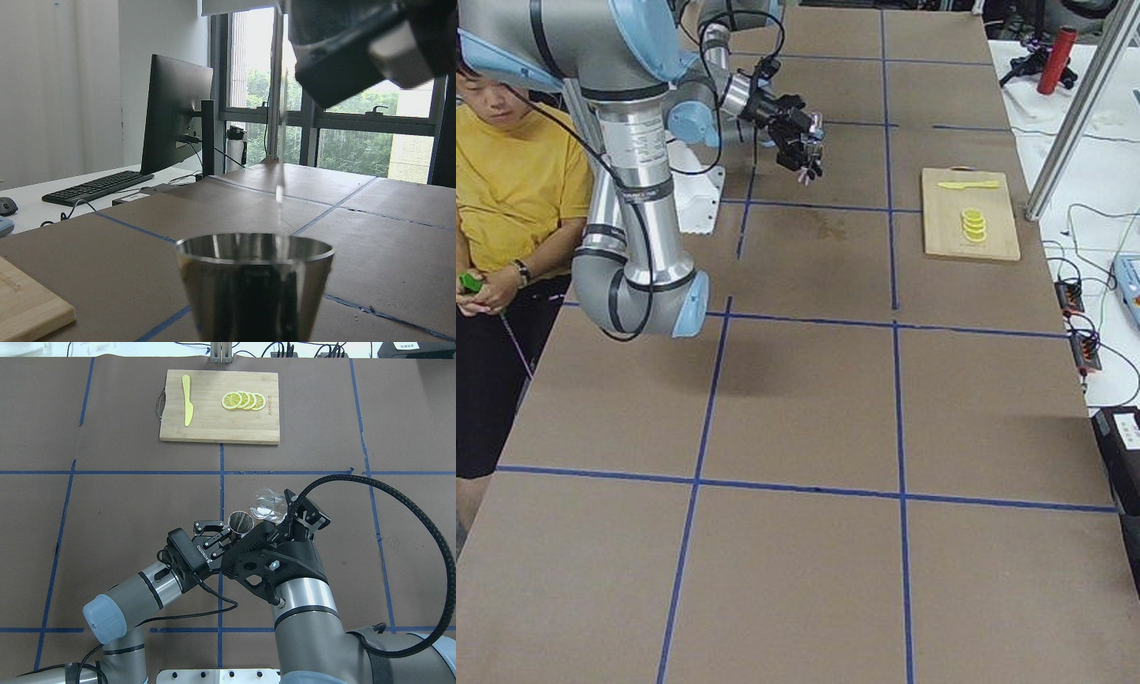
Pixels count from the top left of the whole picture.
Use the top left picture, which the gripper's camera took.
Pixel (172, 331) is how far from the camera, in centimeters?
Somewhere near 41.3 cm.

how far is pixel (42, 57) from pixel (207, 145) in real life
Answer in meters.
About 2.004 m.

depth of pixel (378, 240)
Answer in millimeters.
Pixel (378, 240) sits about 694 mm away.

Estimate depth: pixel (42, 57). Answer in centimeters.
It's roughly 259.4 cm from the lens.

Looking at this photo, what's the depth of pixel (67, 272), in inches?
Looks like 21.0 in.

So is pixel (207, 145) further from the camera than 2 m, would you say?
No

